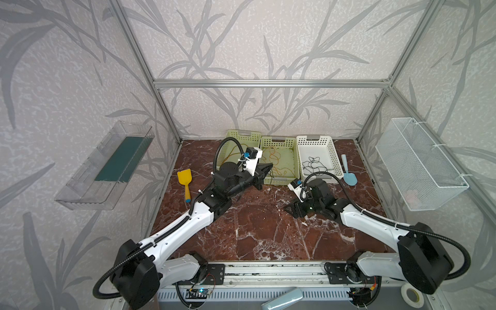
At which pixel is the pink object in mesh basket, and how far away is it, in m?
(412, 196), 0.743 m
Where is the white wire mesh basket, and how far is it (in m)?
(420, 183), 0.787 m
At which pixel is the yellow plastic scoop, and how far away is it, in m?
(185, 176), 1.042 m
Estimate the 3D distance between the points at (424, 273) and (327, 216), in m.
0.272
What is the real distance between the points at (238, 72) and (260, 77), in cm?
11.3
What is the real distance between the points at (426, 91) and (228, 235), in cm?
104.5
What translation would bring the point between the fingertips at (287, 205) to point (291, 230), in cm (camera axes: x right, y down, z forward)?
1.9, 12.0, 1.8
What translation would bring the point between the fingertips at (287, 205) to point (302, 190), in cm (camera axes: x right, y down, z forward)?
4.5, -8.3, -9.4
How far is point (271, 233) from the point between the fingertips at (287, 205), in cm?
14.9
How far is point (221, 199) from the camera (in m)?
0.575
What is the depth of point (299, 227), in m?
0.878
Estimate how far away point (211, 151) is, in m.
1.180
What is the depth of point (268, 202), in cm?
95.6
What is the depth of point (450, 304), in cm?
69.2
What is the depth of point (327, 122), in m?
1.203
